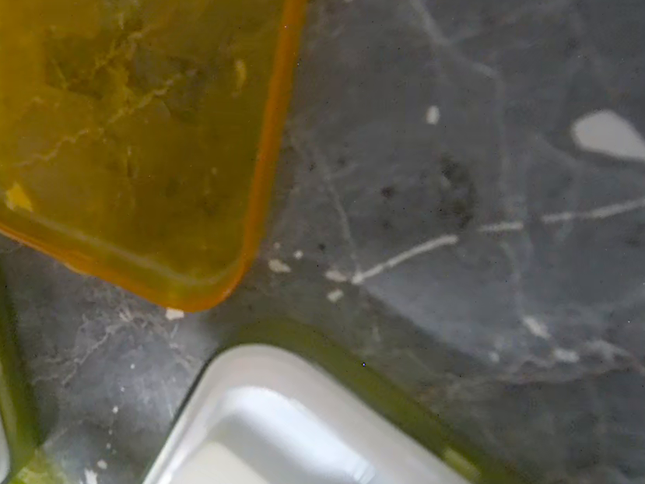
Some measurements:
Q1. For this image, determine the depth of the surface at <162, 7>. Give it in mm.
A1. about 87 mm

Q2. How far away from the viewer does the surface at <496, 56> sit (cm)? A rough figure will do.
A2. about 8 cm

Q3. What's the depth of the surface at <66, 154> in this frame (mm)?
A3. about 102 mm

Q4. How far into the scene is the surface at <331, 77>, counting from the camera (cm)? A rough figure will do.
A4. about 9 cm

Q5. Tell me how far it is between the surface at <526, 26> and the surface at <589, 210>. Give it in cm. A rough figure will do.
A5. about 3 cm

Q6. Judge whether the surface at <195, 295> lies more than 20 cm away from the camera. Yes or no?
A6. no

